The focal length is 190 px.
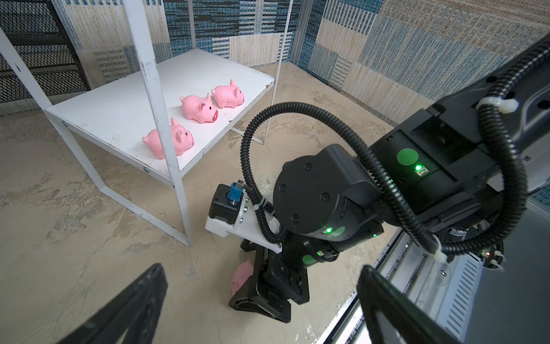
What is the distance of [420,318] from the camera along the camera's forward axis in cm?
6.5

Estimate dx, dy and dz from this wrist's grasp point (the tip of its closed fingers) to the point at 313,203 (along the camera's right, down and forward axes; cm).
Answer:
(3.6, -2.6, 4.4)

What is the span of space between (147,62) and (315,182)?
0.135 m

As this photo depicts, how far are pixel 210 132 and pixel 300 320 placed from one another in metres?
0.279

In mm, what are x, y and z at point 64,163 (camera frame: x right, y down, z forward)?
(-396, -4, 382)

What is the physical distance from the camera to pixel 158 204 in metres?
0.356

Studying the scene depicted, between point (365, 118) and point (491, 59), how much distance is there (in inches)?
11.98

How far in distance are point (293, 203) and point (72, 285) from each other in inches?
13.06

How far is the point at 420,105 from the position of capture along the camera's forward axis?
63.6cm

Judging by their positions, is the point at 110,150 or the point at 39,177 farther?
the point at 39,177

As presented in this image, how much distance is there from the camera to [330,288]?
0.308 m

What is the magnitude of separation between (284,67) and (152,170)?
799 mm

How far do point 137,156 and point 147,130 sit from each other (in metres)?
0.043

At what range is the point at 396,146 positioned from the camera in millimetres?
151

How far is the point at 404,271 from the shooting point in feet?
1.140

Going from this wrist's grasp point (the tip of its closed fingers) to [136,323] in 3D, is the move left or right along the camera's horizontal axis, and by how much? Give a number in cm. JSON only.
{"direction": "left", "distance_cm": 4.4}

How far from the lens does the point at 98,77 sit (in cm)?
52.8

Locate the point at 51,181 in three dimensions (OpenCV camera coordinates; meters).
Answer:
(-0.392, 0.027, 0.355)

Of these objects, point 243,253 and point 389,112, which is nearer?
point 243,253

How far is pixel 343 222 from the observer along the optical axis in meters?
0.140

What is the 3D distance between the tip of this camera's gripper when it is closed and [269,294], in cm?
13.5

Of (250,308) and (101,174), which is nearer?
(250,308)

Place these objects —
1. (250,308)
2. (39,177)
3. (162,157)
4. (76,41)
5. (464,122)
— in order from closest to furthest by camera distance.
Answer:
1. (464,122)
2. (162,157)
3. (250,308)
4. (39,177)
5. (76,41)

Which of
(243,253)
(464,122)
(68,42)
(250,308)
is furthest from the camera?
(68,42)

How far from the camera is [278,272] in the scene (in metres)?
0.201

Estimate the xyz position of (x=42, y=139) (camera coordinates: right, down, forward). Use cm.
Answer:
(-47.4, -5.2, 41.1)

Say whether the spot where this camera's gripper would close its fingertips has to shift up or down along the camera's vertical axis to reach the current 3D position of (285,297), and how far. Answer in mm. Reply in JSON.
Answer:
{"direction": "down", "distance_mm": 87}
